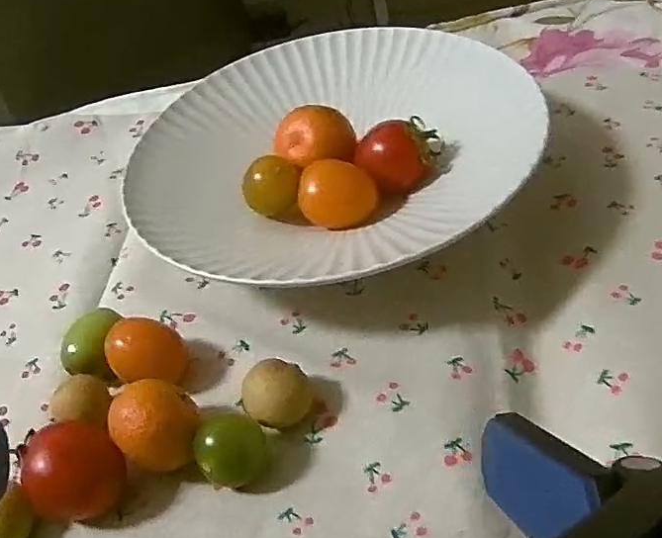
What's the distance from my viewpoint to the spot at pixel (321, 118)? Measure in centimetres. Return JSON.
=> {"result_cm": 36.0}
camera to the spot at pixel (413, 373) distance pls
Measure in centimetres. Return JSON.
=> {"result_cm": 28.9}
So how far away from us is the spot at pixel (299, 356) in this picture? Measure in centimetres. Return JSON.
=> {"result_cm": 31.0}
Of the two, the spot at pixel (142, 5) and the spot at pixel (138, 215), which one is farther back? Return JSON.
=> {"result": "spot at pixel (142, 5)"}
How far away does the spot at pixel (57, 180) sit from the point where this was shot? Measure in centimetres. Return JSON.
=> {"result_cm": 45.6}
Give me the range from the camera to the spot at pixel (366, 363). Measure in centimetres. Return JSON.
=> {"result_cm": 29.9}
